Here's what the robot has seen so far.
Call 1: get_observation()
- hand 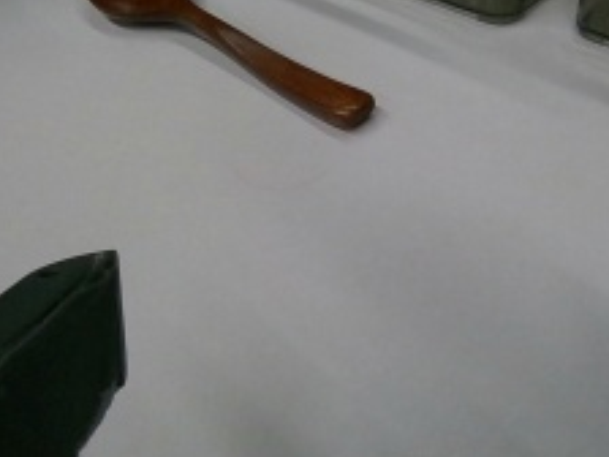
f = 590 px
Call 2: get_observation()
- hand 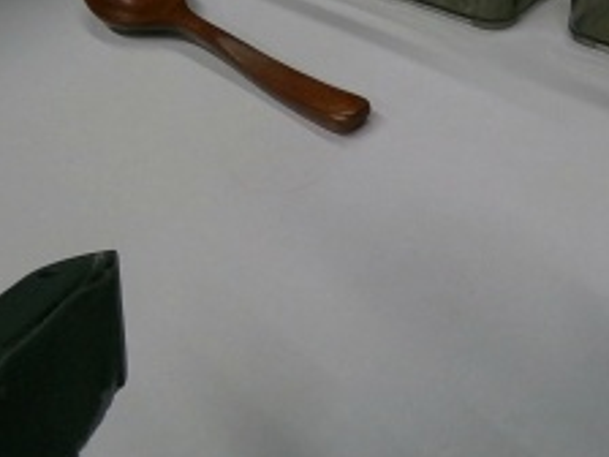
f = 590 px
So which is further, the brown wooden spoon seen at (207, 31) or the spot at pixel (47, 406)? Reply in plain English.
Between the brown wooden spoon seen at (207, 31) and the spot at pixel (47, 406), the greater distance from the camera belongs to the brown wooden spoon seen at (207, 31).
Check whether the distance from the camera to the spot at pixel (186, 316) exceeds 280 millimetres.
No
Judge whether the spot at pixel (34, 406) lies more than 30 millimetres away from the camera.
Yes
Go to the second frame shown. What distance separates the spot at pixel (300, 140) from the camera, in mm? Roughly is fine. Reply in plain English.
In camera coordinates, the spot at pixel (300, 140) has a depth of 203 millimetres.
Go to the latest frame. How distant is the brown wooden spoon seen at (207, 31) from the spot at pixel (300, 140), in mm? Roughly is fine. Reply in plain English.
From the spot at pixel (300, 140) to the brown wooden spoon seen at (207, 31) it is 79 millimetres.
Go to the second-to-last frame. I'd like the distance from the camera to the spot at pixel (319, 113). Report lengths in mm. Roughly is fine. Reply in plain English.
In camera coordinates, the spot at pixel (319, 113) has a depth of 201 millimetres.
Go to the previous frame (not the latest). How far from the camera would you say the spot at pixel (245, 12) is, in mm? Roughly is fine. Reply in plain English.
The camera's distance to the spot at pixel (245, 12) comes out to 260 millimetres.
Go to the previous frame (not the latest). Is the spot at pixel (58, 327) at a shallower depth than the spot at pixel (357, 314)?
Yes
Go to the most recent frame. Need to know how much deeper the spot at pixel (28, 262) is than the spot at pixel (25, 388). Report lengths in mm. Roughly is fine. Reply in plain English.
The spot at pixel (28, 262) sits deeper in the scene than the spot at pixel (25, 388), by 128 millimetres.
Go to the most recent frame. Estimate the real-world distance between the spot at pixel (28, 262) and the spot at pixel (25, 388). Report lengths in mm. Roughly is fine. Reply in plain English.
The actual distance between the spot at pixel (28, 262) and the spot at pixel (25, 388) is close to 141 millimetres.
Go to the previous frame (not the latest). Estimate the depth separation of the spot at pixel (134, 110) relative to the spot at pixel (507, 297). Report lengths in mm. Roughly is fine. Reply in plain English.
The front-to-back separation from the spot at pixel (507, 297) back to the spot at pixel (134, 110) is 83 millimetres.
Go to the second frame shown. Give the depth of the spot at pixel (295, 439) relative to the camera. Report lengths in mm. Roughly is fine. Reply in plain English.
The camera is separated from the spot at pixel (295, 439) by 135 millimetres.
